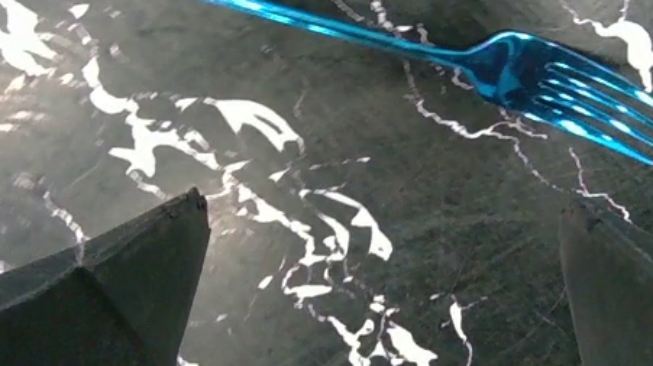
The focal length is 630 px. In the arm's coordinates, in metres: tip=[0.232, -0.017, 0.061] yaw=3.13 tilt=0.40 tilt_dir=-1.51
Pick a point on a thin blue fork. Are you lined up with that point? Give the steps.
Thin blue fork: at (532, 75)
Going straight down, the gripper lands at: (388, 119)
Error right in the image ≈ 0.043 m
Error up in the image ≈ 0.014 m
Image right, in the arm's axes = (cos(yaw), sin(yaw)) = (cos(3.13), sin(3.13)) = (-1.000, 0.012)
Image up, in the arm's axes = (-sin(yaw), cos(yaw)) = (-0.012, -1.000)
Move = error right * image right + error up * image up = 0.043 * (-1.000, 0.012) + 0.014 * (-0.012, -1.000) = (-0.043, -0.013) m
New position = tip + move = (0.232, -0.017) + (-0.043, -0.013) = (0.189, -0.030) m
Length of the move = sqrt((-0.043)^2 + (-0.013)^2) = 0.045 m
Lined up (within 0.02 m)? 0.045 >= 0.02, so no
